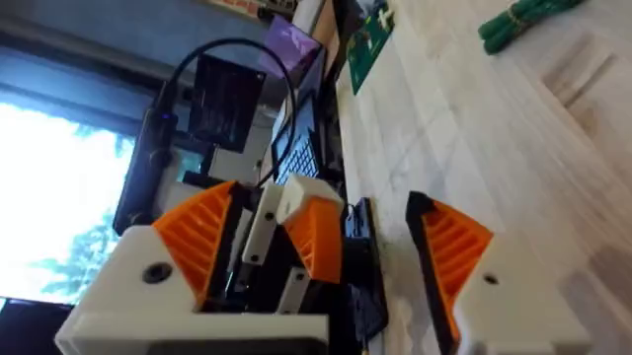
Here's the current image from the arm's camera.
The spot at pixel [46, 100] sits 2.91 metres from the camera.
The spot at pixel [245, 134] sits 2.08 metres from the camera.
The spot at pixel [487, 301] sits 0.14 metres from the camera.
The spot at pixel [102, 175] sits 3.15 metres from the camera.
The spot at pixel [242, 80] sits 1.93 metres from the camera.
